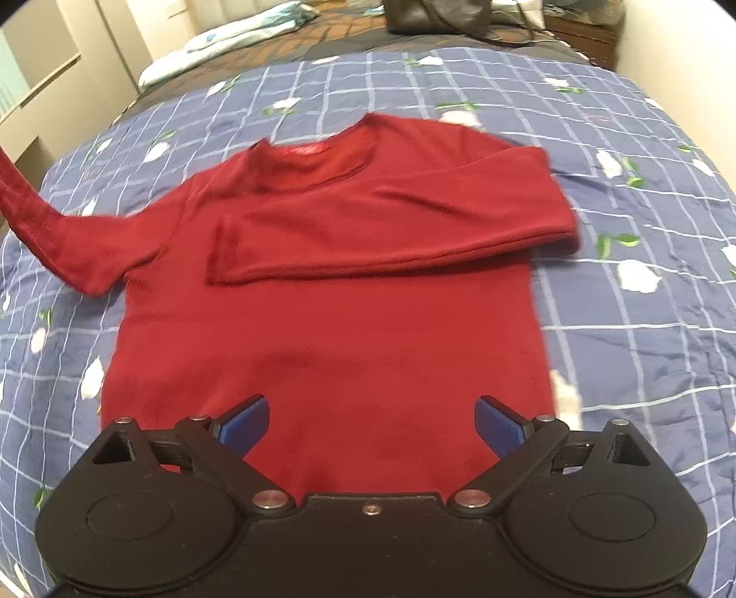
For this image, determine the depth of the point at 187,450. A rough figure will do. ~7 cm
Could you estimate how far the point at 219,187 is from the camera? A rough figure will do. ~37 cm
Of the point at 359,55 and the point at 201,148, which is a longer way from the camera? the point at 359,55
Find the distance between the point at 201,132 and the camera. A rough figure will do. ~46 cm
